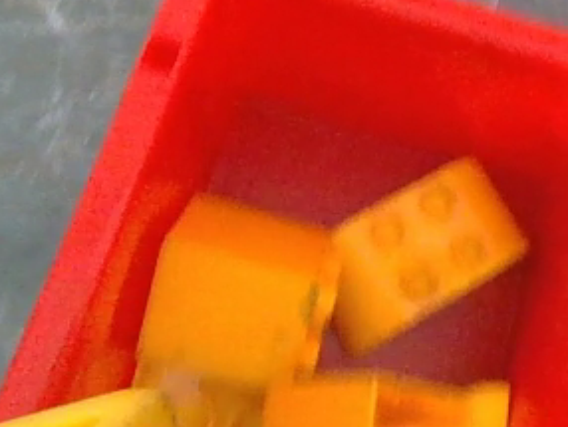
Hey, the place where the yellow lego located at 416,251 is: how would the yellow brick located at 243,286 have to move to get there, in the camera's left/right, up/down and forward/back? (in centimeters) Use signs: + is right and down and forward. Answer in JSON. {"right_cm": 4.1, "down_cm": -0.4, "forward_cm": 3.0}
Does the yellow brick located at 243,286 span more than 2 cm in width? Answer in JSON. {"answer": true}
